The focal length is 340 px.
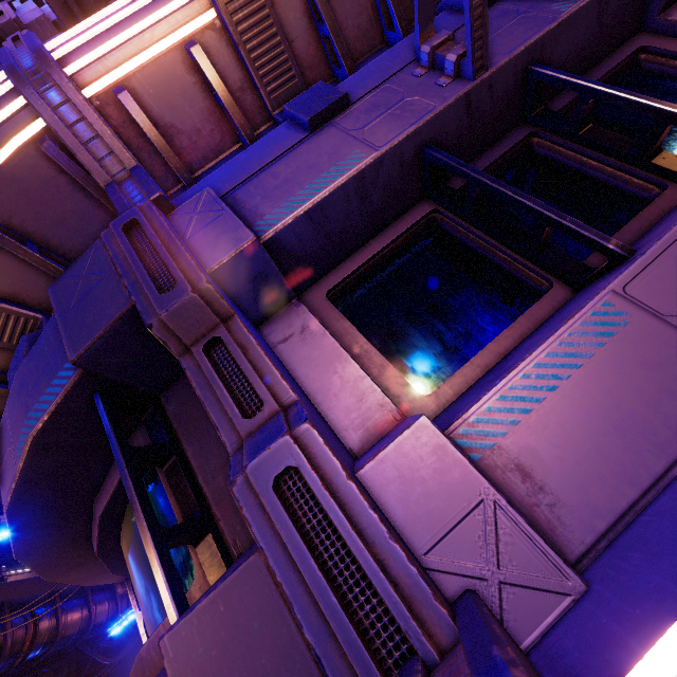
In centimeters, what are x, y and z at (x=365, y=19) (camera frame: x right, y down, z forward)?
(26, -304, 322)

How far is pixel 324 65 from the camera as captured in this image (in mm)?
3230

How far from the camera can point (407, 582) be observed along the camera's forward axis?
1.08 m

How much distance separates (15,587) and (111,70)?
19106mm

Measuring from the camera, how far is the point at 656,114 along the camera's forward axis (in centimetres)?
228

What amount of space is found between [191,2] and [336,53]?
1.21m

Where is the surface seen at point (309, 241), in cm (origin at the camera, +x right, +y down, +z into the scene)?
(-22, -72, 253)

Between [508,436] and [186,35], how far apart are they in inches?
143

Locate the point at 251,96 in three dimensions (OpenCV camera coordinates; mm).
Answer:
(-791, -2190, 3066)

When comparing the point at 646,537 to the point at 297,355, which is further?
the point at 297,355

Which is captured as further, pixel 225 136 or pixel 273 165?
pixel 225 136

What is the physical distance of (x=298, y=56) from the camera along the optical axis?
122 inches

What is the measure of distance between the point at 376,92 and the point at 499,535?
3186mm

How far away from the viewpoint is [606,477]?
1.32 metres

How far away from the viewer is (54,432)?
230 centimetres

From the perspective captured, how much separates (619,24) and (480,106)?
5.56ft

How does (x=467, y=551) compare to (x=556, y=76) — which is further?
(x=556, y=76)

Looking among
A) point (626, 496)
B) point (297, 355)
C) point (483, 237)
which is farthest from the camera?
point (483, 237)

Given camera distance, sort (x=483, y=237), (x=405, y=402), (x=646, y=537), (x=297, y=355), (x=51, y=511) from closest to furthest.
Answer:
(x=646, y=537)
(x=405, y=402)
(x=297, y=355)
(x=483, y=237)
(x=51, y=511)

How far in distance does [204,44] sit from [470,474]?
3.62 meters

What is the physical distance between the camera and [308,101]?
2.78 meters

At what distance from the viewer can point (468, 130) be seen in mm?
2756

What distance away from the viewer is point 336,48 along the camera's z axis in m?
3.03
